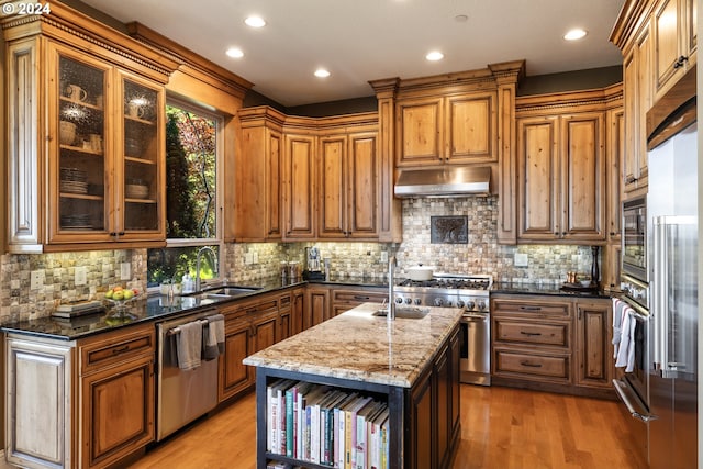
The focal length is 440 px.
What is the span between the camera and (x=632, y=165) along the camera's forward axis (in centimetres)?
295

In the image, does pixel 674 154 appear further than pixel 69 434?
No

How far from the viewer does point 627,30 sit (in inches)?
116

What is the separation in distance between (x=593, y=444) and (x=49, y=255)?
154 inches

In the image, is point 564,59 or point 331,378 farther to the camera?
point 564,59

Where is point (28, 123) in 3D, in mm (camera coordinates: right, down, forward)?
(-1900, -652, 2562)

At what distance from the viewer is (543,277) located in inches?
177

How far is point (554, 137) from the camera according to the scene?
4.21 metres

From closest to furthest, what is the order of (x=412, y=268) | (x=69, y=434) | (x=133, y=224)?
(x=69, y=434) → (x=133, y=224) → (x=412, y=268)

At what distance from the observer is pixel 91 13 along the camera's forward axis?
307 cm

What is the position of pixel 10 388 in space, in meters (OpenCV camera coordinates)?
(-2.01, 0.91, 2.58)

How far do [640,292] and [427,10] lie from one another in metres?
2.32

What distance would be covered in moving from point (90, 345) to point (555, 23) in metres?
3.86

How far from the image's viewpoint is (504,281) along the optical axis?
464cm

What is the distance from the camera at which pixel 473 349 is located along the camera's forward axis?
4.18 meters

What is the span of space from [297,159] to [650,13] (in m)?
3.47

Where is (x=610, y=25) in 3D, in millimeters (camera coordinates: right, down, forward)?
(1994, -1609, 3363)

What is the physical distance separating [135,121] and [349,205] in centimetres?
242

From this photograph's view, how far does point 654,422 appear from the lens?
7.17ft

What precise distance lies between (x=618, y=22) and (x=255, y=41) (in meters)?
2.71

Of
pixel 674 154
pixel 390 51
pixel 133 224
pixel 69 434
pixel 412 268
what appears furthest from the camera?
pixel 412 268

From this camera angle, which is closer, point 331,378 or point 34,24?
point 331,378

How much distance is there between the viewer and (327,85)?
478cm
